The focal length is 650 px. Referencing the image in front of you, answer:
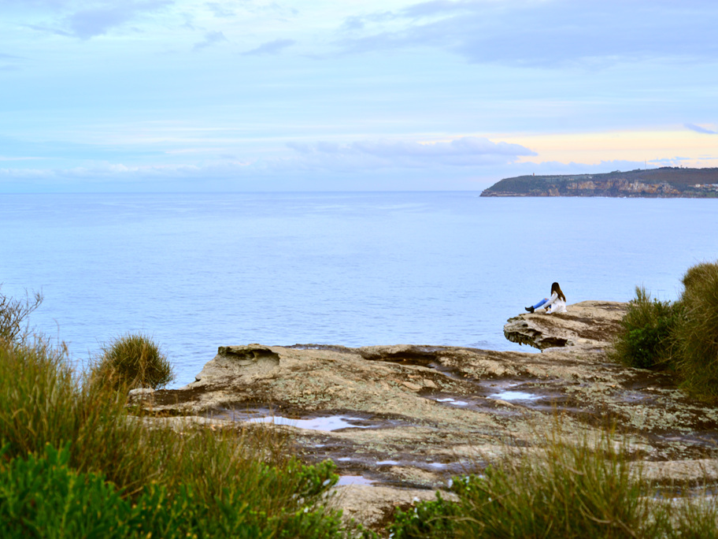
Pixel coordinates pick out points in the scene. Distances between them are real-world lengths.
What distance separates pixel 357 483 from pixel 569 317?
50.5 ft

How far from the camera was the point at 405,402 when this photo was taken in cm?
1049

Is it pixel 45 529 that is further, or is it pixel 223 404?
pixel 223 404

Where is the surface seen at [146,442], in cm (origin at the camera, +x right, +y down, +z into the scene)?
(-130, 106, 400)

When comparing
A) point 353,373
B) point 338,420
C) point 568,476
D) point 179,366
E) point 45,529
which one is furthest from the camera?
point 179,366

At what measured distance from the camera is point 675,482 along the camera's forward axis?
6484 mm

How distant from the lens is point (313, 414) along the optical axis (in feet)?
32.0

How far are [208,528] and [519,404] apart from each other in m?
8.10

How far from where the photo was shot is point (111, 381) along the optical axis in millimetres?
4396

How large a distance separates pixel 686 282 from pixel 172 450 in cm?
1998

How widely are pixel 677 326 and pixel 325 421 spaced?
25.1ft

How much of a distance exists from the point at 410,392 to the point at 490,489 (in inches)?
291

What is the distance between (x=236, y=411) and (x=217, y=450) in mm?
5574

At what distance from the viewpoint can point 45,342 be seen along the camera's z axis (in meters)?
5.17

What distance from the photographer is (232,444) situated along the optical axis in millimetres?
4427

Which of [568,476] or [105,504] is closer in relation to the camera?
[105,504]

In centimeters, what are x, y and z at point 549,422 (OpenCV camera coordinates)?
(260, 208, 886)

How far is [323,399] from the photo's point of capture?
1043cm

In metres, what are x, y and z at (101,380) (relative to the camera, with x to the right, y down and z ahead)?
(-1.84, 0.79, 4.65)

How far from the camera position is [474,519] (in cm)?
375

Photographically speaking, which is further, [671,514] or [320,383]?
[320,383]

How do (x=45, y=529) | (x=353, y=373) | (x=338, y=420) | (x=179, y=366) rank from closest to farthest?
1. (x=45, y=529)
2. (x=338, y=420)
3. (x=353, y=373)
4. (x=179, y=366)

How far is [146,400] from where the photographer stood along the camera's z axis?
8.86m
